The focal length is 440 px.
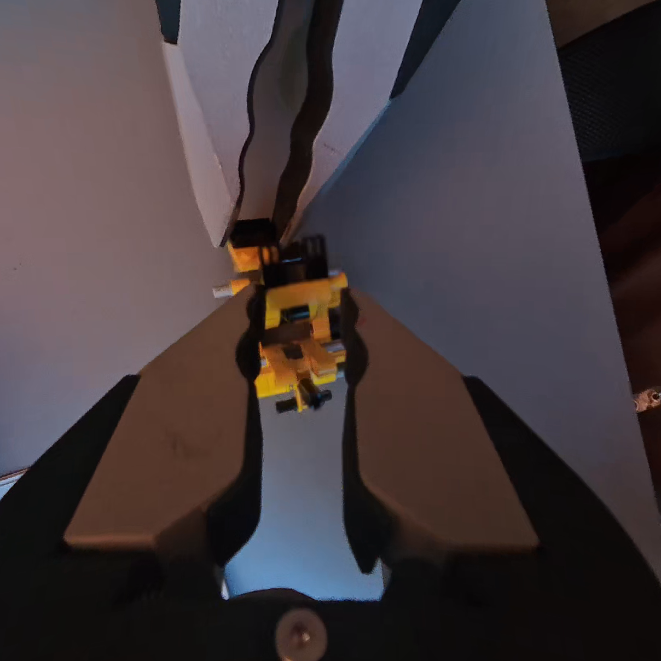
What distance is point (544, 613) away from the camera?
0.06m

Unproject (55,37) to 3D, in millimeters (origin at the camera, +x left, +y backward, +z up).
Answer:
(112, -172, 119)

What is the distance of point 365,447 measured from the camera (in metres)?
0.08

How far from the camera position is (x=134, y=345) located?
0.624 feet

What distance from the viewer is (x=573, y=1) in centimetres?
104.8

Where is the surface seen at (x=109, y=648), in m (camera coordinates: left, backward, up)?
(0.025, -0.047, -0.035)

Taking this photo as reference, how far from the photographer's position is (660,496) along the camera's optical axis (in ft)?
1.15

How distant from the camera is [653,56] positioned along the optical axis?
0.31 m

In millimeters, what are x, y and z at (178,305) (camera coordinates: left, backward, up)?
(69, -194, 11)

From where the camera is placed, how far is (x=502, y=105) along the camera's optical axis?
0.756 feet

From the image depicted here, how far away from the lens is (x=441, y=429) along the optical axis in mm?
83

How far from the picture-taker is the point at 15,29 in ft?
0.55
